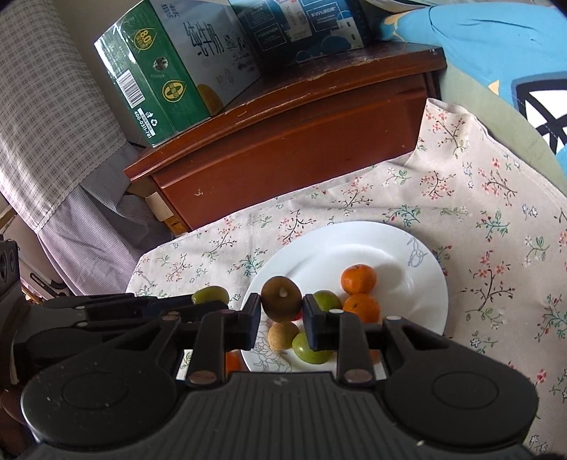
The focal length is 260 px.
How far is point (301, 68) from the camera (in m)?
0.38
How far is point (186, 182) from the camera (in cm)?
38.9
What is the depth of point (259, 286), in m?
0.29
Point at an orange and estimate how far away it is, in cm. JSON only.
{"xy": [359, 278], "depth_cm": 22.5}
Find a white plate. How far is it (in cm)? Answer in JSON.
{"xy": [410, 288], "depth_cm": 21.9}
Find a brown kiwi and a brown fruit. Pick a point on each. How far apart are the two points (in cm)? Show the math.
Brown kiwi: at (280, 294), depth ≈ 14.3 cm
Brown fruit: at (282, 334), depth ≈ 22.0 cm
Gap in the image plane ≈ 5.3 cm
Depth gap = 22.0 - 14.3 = 7.7 cm
Distance = sqrt(gap in the image plane^2 + depth gap^2) = sqrt(5.3^2 + 7.7^2) = 9.3 cm
